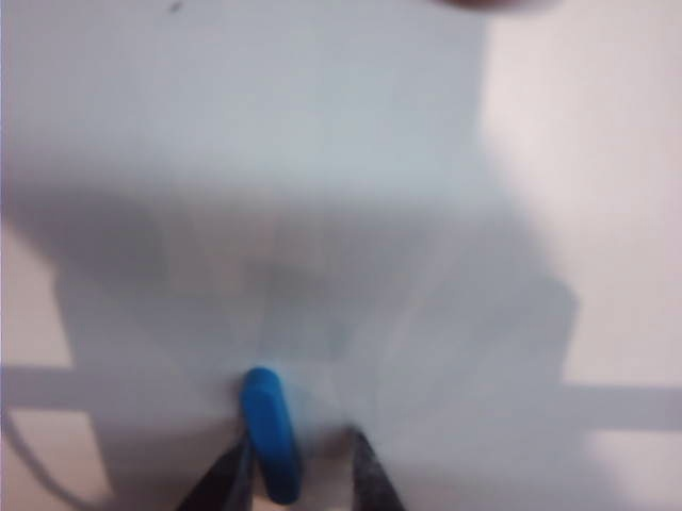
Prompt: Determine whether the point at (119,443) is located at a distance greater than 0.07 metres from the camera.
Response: yes

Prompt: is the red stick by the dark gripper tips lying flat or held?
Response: The stick there is blue, not red.

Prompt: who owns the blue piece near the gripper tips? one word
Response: Unknown

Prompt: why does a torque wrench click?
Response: It clicks to tell you the set torque has been reached so you stop tightening.

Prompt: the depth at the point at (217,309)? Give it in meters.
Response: 0.089

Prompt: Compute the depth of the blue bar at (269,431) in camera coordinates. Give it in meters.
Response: 0.090

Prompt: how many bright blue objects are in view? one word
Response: One

